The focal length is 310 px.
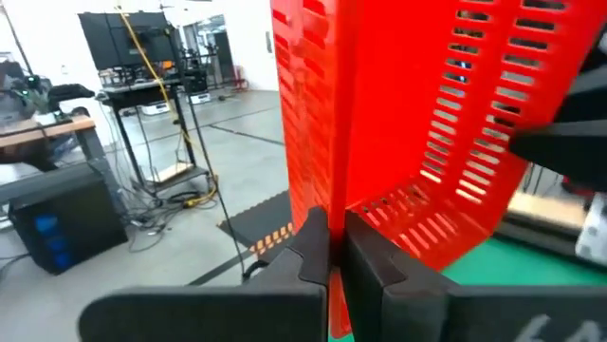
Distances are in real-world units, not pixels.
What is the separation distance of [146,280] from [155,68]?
1337 millimetres

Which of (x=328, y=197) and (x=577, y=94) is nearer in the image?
(x=328, y=197)

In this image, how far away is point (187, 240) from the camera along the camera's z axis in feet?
7.18

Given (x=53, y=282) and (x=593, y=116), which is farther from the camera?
(x=53, y=282)

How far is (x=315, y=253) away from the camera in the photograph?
0.237ft

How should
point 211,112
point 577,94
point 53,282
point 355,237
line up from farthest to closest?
point 211,112 > point 53,282 > point 577,94 > point 355,237

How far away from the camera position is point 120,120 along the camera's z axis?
2.14 meters

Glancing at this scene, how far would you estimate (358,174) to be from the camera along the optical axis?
0.616 ft

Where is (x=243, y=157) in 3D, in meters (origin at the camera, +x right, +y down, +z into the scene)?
(-0.757, -0.200, 3.728)

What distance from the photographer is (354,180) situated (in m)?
0.19

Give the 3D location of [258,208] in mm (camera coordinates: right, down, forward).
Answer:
(-379, 278, 2466)

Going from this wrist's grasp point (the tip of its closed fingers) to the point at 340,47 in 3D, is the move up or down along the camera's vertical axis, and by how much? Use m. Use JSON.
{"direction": "up", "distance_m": 0.048}

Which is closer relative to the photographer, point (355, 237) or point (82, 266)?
point (355, 237)

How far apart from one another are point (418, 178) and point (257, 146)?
3945mm

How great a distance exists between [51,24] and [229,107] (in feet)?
10.77

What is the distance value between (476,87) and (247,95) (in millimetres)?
6400

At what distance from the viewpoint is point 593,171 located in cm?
12.6

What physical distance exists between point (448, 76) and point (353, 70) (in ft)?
0.44

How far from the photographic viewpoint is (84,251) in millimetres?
1999

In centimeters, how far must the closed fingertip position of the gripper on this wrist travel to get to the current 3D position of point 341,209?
2.2

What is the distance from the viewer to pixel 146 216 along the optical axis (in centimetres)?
256.0

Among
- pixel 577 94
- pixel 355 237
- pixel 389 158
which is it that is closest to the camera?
pixel 355 237

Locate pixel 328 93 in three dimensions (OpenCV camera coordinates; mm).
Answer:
(6, -21, 79)

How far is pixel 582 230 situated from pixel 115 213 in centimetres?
238.6

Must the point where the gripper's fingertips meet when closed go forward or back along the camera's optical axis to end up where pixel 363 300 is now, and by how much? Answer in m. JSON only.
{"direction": "back", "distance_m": 0.038}

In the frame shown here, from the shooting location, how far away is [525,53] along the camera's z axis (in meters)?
0.14

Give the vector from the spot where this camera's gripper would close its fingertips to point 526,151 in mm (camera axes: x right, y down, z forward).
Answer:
(92, -29, 31)
